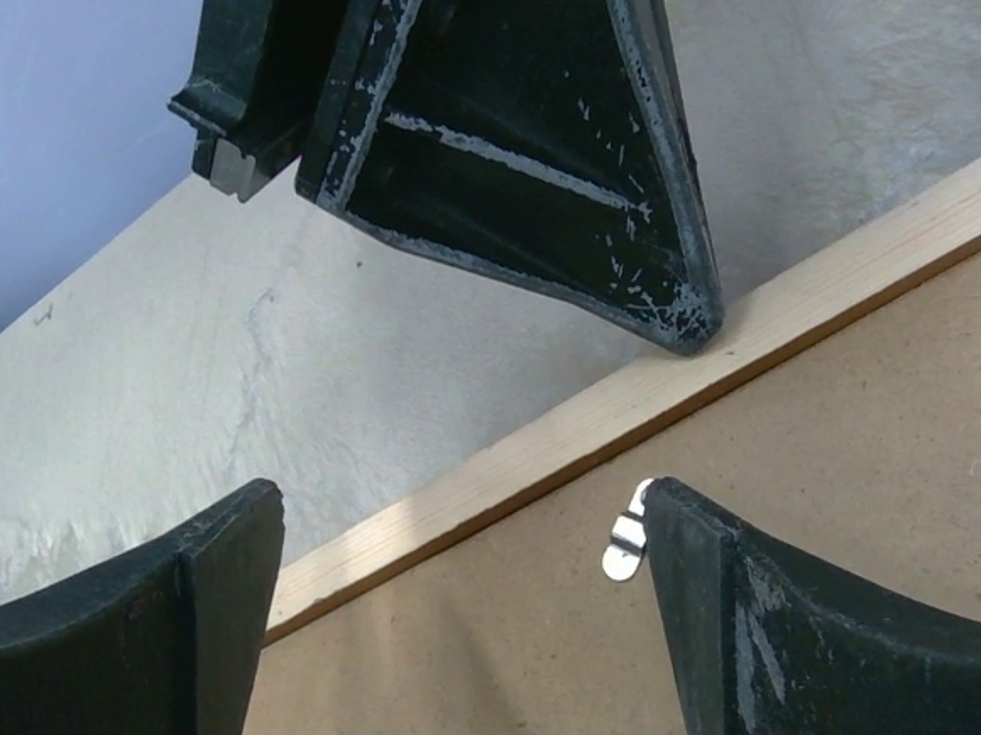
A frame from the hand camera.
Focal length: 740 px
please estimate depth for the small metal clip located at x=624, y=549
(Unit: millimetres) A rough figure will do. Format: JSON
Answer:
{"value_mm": 161}
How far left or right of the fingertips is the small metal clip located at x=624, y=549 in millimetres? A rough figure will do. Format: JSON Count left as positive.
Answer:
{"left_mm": -35}
